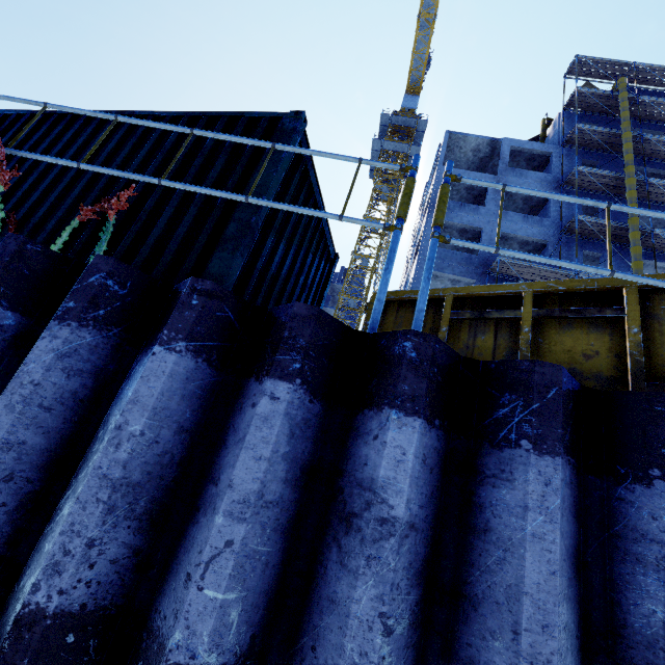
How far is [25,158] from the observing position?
13.2ft

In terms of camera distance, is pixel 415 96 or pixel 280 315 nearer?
pixel 280 315

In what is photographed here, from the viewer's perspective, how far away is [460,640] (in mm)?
1078

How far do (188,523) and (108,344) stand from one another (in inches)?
33.7

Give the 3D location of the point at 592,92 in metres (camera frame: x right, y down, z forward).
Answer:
(18.53, -17.05, 23.67)

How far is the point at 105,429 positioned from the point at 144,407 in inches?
8.1

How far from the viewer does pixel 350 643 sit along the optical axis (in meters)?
0.99

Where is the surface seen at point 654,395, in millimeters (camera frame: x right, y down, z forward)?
(1246, 244, 1288)

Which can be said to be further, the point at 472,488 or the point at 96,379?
the point at 96,379

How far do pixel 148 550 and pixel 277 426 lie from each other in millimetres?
651

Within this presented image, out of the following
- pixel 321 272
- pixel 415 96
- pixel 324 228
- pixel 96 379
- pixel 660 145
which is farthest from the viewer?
pixel 415 96

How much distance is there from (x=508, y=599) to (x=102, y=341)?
1.83 m

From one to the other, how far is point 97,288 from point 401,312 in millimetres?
3304

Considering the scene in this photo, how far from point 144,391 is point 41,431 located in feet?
1.50

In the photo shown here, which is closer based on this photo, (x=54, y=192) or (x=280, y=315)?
(x=280, y=315)

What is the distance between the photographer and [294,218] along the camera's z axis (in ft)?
12.6

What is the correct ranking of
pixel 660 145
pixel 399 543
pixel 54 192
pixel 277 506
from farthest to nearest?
pixel 660 145, pixel 54 192, pixel 277 506, pixel 399 543

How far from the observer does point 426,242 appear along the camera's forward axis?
20828mm

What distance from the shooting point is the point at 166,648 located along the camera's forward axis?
101 centimetres

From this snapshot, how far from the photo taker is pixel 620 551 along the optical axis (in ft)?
3.81

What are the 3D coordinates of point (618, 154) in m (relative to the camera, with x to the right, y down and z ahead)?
(19.84, -12.35, 23.05)

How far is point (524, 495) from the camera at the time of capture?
1142mm

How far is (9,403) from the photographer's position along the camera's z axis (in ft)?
4.28
